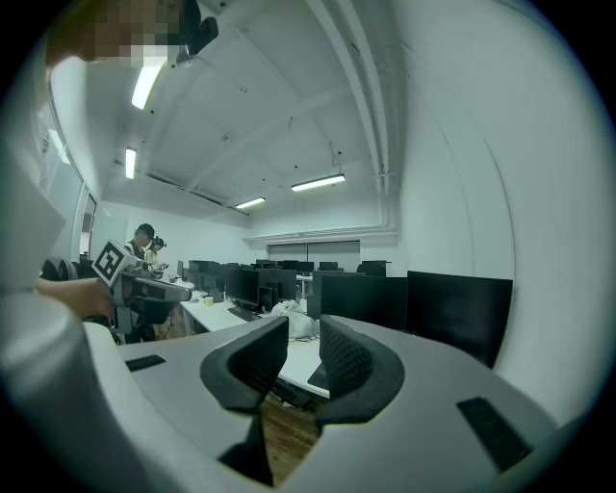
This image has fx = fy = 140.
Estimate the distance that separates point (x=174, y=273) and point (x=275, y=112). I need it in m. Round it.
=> 4.5 meters
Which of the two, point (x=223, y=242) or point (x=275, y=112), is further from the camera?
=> point (x=223, y=242)
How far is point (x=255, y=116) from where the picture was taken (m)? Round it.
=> 1.8 meters
